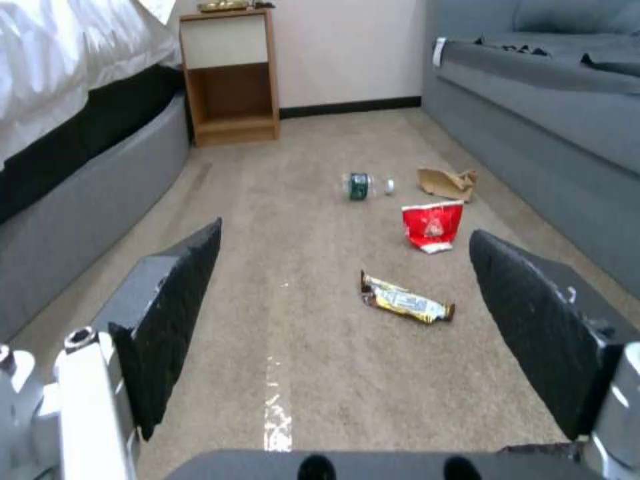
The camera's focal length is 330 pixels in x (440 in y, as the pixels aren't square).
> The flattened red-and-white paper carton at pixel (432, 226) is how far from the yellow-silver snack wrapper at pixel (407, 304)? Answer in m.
0.231
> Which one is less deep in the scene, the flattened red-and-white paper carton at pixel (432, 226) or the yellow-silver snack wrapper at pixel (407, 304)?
yellow-silver snack wrapper
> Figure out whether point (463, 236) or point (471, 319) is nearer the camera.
point (471, 319)
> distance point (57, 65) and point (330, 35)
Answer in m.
1.344
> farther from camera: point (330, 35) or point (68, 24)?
point (330, 35)
